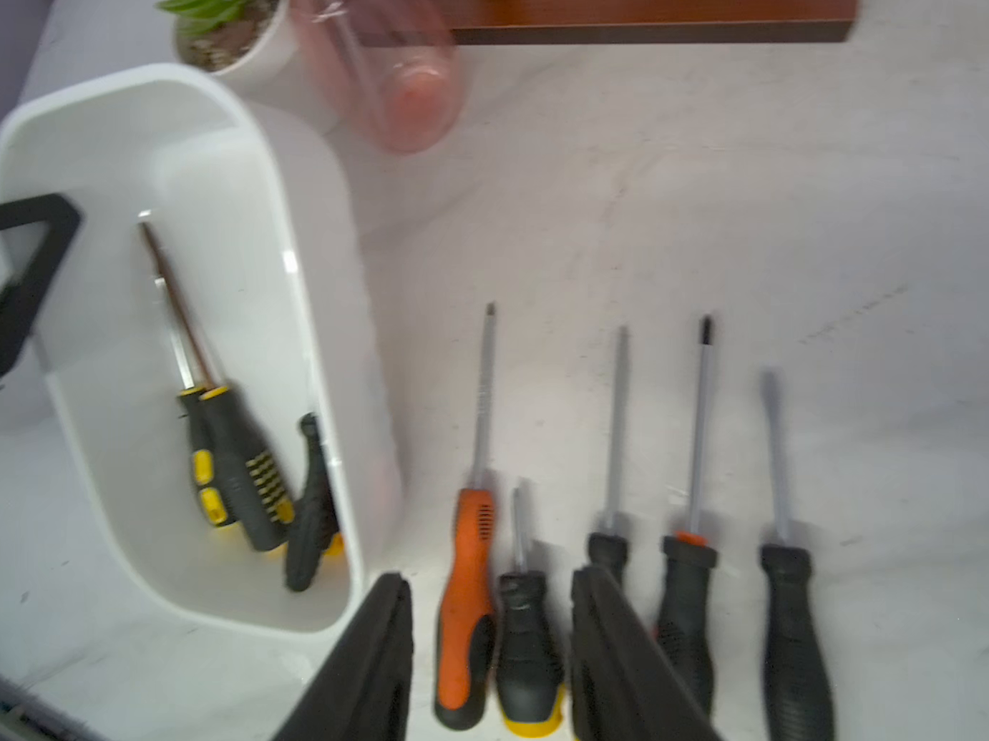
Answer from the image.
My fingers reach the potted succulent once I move sixteen centimetres left, ten centimetres up and twenty-eight centimetres forward.
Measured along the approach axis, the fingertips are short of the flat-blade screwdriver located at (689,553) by nine centimetres.
